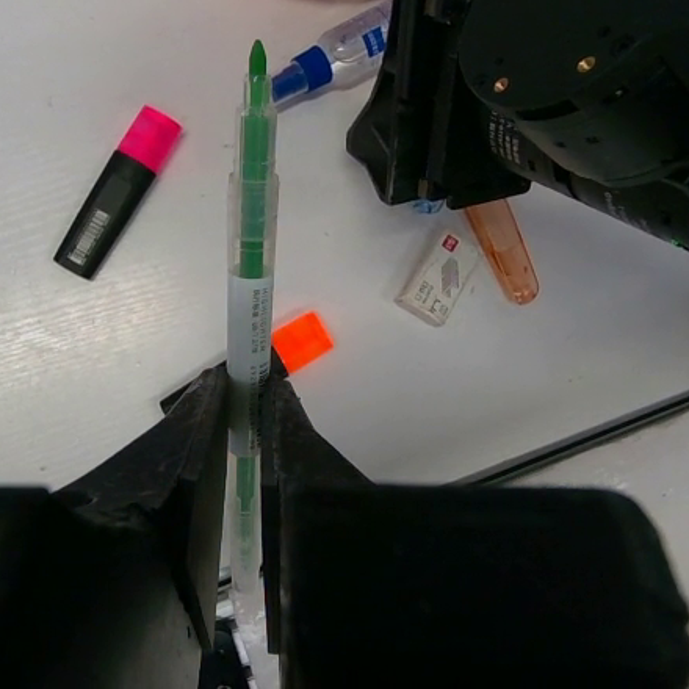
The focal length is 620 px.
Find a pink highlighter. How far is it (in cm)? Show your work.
Position in the image: (137, 163)
Opposite edges: (71, 270), (165, 114)
Size in pixels = √((165 − 71)² + (270 − 114)²) = 182 px
Real size ≈ 10.4 cm
Distance from the camera = focal length × real size / size in pixels = 620 × 10.4 / 182 = 35.4 cm
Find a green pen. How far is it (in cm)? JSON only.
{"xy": [251, 180], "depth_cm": 11.8}
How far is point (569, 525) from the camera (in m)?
0.033
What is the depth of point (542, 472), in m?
0.388
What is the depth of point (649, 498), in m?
0.397
